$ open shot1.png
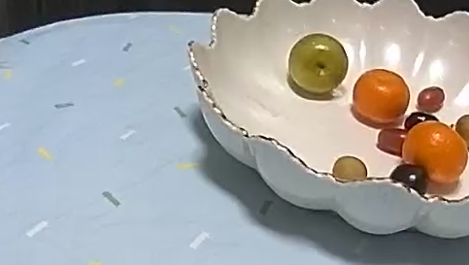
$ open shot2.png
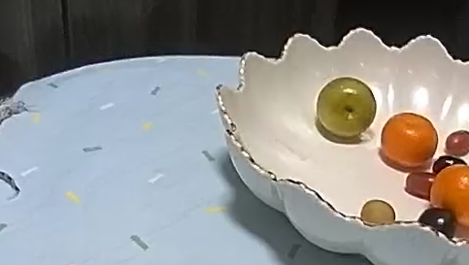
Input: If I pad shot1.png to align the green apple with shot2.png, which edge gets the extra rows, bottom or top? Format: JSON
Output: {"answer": "top"}
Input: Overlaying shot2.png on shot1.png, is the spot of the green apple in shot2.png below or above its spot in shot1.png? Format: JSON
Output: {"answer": "below"}
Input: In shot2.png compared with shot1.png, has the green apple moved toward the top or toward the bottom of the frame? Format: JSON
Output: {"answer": "toward the bottom"}
